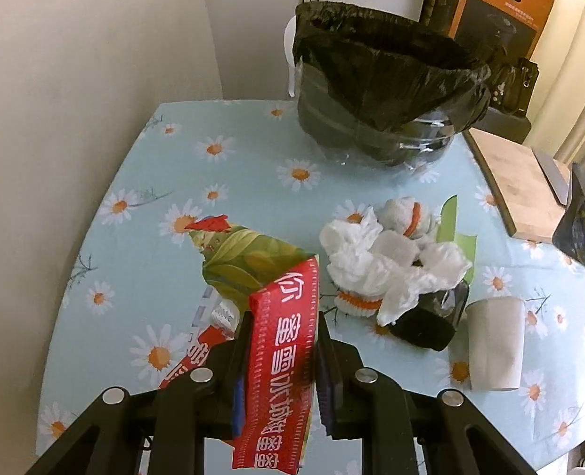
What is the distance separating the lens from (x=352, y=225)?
0.882 feet

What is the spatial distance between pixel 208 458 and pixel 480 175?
0.54 metres

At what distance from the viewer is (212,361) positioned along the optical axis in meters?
0.08

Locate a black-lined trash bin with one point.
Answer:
(381, 89)

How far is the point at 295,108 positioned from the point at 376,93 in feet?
0.79

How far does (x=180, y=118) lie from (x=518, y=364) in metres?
0.57

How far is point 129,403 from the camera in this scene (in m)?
0.06

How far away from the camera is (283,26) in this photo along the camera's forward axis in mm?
1051

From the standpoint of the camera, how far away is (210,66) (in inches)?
31.98

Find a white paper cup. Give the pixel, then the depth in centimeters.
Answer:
[494,343], 20.7 centimeters

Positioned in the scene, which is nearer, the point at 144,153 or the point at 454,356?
the point at 454,356

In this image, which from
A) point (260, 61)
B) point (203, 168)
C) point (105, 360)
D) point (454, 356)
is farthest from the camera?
point (260, 61)

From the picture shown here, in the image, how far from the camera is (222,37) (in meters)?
1.09

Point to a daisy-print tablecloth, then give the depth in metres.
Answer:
(169, 206), 0.336 metres

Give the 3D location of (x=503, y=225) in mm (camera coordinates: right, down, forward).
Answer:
(320, -21, 355)

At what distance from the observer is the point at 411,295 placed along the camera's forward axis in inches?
7.35

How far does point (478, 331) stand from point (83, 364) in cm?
39.5

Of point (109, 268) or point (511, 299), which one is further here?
point (109, 268)

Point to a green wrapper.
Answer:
[457,235]

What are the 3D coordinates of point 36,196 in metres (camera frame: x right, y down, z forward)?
(-0.297, -0.052, 0.238)

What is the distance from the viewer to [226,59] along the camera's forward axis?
119.0cm
